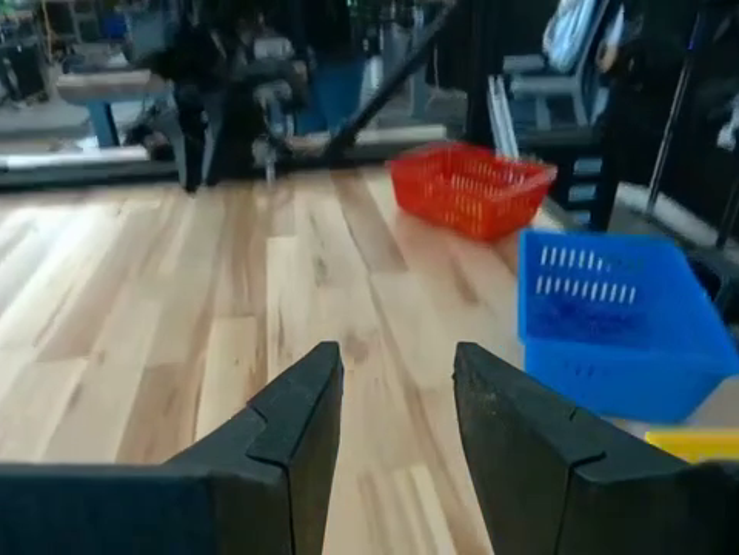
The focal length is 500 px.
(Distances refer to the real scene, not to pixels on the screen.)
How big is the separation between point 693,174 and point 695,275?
256.2cm

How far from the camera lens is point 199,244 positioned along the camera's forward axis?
1.714ft

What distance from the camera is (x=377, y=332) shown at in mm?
387

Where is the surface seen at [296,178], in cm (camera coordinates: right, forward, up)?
(-10.3, 70.0, 13.9)

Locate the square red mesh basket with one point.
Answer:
(476, 191)

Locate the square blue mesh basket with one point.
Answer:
(624, 339)

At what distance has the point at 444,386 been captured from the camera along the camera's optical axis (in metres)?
0.33

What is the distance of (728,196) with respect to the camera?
2269 mm

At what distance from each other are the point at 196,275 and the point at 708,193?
8.703 feet

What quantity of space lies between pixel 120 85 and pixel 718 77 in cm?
167.7

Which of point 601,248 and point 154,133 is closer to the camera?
point 601,248

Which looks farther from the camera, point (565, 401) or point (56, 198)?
point (56, 198)

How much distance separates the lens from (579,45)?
6.566 feet

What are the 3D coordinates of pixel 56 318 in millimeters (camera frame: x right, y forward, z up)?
(-261, 405, -34)

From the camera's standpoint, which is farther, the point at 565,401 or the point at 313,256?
the point at 313,256

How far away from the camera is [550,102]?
202.3 centimetres

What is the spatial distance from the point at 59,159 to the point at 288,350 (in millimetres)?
586

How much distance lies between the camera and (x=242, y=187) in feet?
2.18

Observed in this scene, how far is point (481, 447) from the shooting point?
0.285 ft
